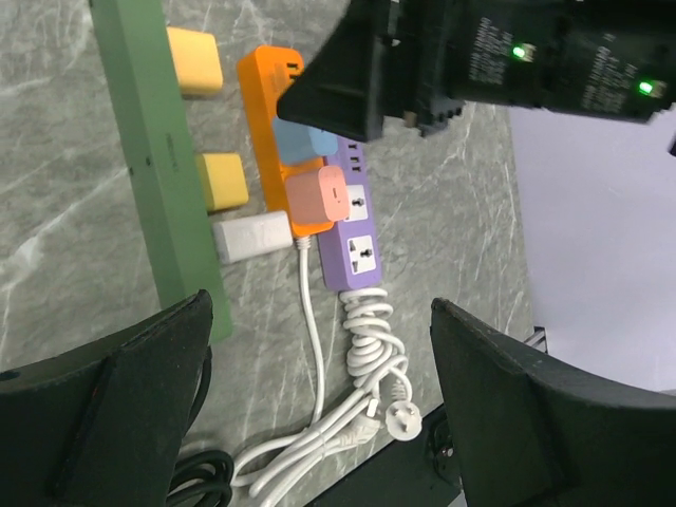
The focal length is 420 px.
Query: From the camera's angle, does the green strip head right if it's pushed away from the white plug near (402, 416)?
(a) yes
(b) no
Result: b
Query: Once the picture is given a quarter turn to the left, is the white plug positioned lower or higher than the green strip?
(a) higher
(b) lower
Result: a
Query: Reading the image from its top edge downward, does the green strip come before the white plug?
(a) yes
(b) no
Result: a
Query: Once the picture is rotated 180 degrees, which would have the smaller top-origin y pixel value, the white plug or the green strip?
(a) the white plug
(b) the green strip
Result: a
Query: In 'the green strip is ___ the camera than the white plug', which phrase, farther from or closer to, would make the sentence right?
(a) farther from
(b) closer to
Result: b
